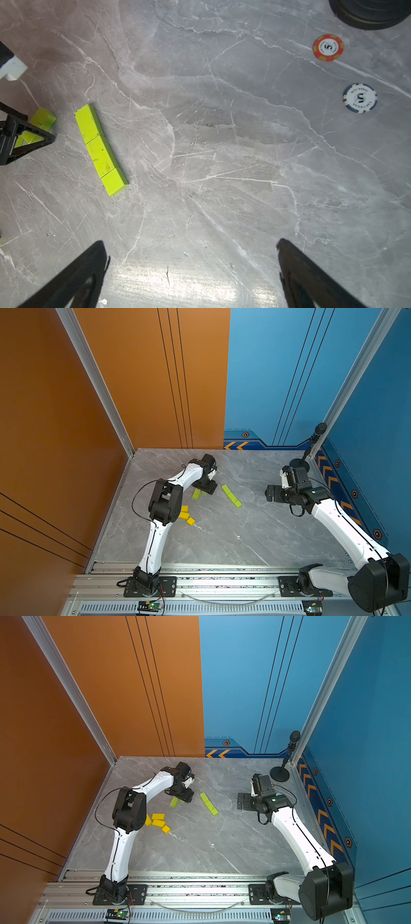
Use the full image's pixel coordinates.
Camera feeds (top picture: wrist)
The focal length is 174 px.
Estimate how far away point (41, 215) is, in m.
0.299
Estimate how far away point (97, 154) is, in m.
0.283
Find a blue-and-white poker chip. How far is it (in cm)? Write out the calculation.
Position in the image: (359, 97)
Endpoints: (360, 83), (360, 113)
Apparent size = 113 − 83 = 30 px
True size ≈ 4.1 cm
Depth = focal length × true size / apparent size = 174 × 4.1 / 30 = 23.8 cm
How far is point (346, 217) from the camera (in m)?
0.224
